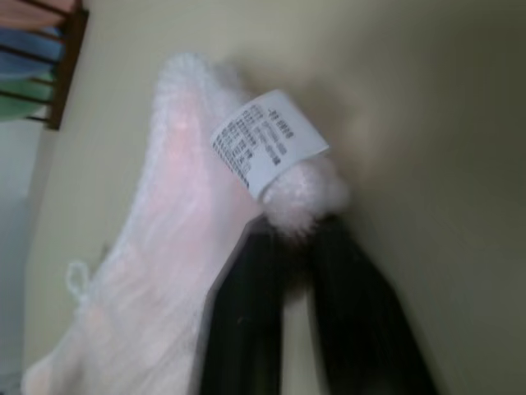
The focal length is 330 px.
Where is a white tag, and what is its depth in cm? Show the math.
Pixel: (267, 136)
Edge pixels: (231, 170), (301, 114)
Span in the image = √((301 − 231)² + (170 − 114)²) = 90 px
Real span ≈ 2.4 cm
Distance from the camera = focal length × real span ÷ span in the image = 330 × 2.4 ÷ 90 = 8.8 cm
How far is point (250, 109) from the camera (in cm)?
8.8
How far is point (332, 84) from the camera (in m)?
0.087
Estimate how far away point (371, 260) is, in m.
0.073
